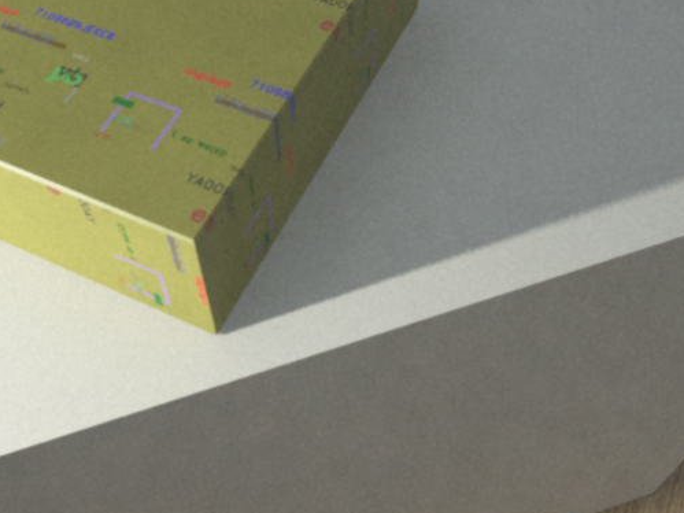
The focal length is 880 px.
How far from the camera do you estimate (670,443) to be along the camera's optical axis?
1.516ft

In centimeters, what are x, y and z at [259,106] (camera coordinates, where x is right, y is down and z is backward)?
(-2.1, -3.9, -22.8)

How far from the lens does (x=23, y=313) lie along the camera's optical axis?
0.811ft

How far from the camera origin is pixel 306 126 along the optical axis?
24.9 centimetres

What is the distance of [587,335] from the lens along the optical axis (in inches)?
11.82

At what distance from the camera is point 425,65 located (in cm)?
30.1

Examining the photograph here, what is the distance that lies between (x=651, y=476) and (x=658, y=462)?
26mm

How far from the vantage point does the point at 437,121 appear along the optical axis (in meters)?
0.287

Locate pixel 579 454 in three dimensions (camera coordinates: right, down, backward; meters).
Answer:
(0.109, 0.091, -0.420)

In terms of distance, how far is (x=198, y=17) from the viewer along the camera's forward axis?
24.7cm

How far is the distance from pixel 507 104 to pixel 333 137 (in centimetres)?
5.8

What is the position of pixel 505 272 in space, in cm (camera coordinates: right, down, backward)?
(4.6, 0.4, -25.6)

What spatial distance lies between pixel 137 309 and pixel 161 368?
0.021 m

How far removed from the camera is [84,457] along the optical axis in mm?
242

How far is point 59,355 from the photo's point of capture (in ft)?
0.787
